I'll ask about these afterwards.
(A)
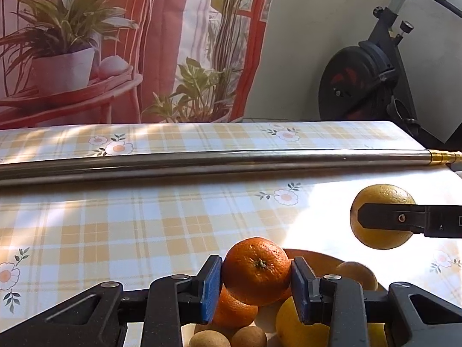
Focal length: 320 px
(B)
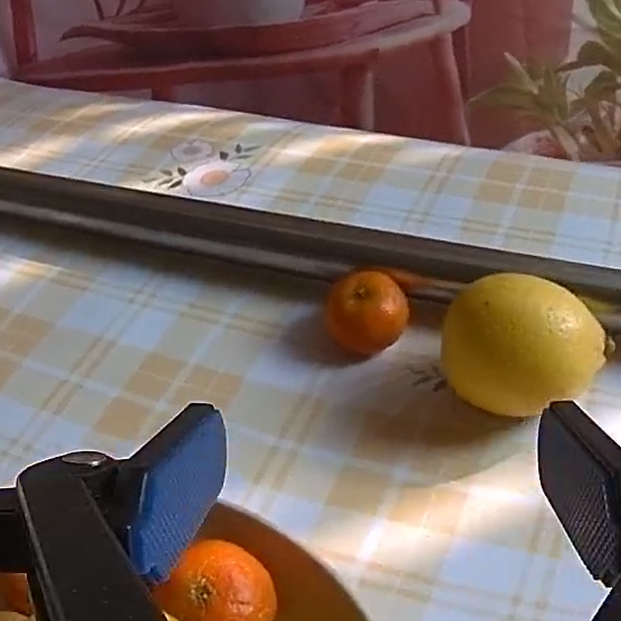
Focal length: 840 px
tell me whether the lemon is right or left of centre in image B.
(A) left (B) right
B
